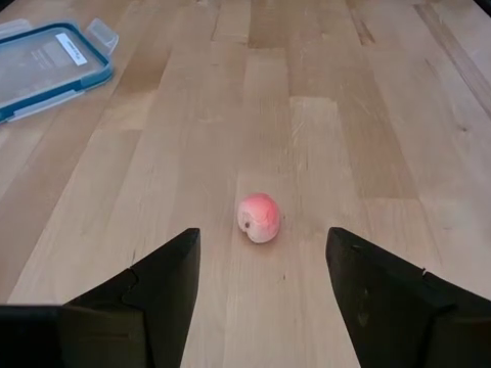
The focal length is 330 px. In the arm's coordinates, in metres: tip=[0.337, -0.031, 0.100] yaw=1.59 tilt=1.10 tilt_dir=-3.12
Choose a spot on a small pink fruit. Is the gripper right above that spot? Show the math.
Small pink fruit: pixel (259, 216)
Spot straight below the gripper: (248, 349)
Gap right in the picture ≈ 0.008 m
Gap up in the picture ≈ 0.075 m
Picture right, in the arm's axes = (cos(yaw), sin(yaw)) = (cos(1.59), sin(1.59)) = (-0.019, 1.000)
Picture up, in the arm's axes = (-sin(yaw), cos(yaw)) = (-1.000, -0.019)
Move = gap right × picture right + gap up × picture up = 0.008 × (-0.019, 1.000) + 0.075 × (-1.000, -0.019) = (-0.075, 0.007) m
Target = tip + move = (0.337, -0.031) + (-0.075, 0.007) = (0.262, -0.024) m
Distance to move = √((-0.075)² + 0.007²) = 0.075 m
Lined up (within 0.02 m)? 0.075 ≥ 0.02, so no
